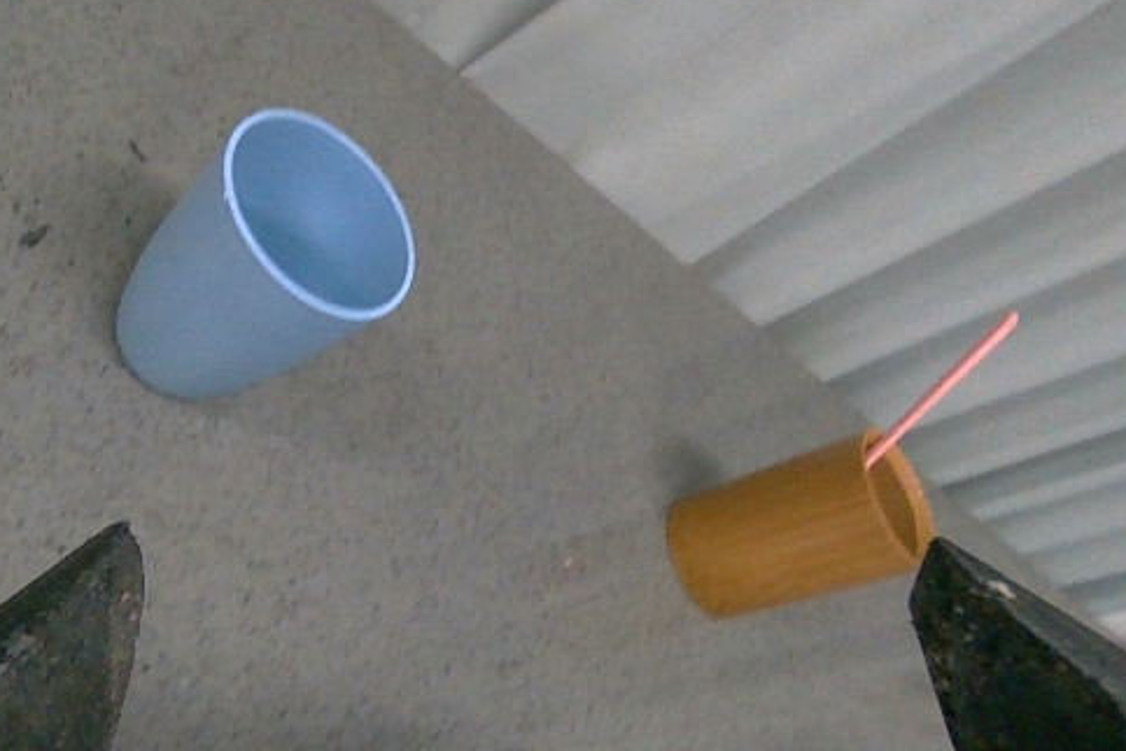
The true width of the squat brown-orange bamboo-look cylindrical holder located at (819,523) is 0.07m.
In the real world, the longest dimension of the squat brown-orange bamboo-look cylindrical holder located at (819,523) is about 0.14m.
